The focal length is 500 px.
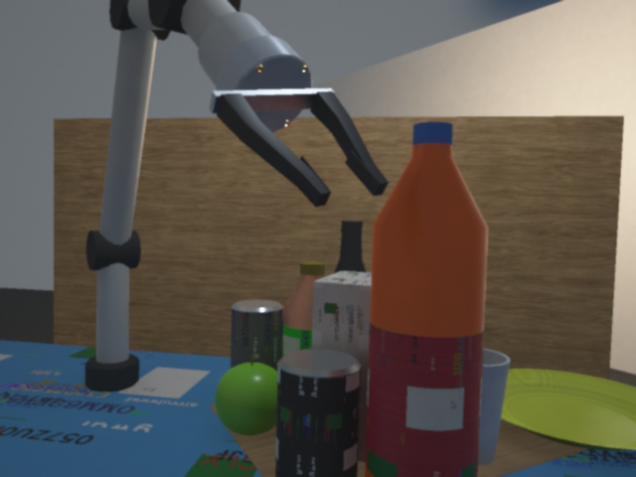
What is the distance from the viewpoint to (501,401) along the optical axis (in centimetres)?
48.5

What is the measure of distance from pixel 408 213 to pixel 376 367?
120 millimetres

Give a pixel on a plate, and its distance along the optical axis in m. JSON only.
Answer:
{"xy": [595, 412], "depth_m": 0.616}

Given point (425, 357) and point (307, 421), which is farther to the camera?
point (307, 421)

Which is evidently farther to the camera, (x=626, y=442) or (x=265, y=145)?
(x=626, y=442)

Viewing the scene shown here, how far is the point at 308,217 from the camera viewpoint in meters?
1.137

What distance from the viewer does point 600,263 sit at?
104.8cm

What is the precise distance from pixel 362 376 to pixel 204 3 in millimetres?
351

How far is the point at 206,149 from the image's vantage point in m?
1.166

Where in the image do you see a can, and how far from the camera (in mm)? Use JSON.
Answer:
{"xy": [317, 414], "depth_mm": 410}

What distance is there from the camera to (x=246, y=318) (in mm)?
609

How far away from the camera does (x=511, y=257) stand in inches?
42.30

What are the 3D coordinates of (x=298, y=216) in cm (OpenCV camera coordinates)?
(-4.4, -5.1, 114.0)

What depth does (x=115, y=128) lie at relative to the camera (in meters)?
0.596

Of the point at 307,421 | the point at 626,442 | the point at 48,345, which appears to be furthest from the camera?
the point at 48,345

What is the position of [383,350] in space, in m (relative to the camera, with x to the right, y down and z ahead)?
(0.049, 0.083, 0.372)

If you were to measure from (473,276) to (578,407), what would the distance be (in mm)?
396

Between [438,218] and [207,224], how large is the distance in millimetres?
893

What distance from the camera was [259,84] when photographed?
12.64 inches

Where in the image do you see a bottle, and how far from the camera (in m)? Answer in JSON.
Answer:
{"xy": [426, 319], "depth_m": 0.352}
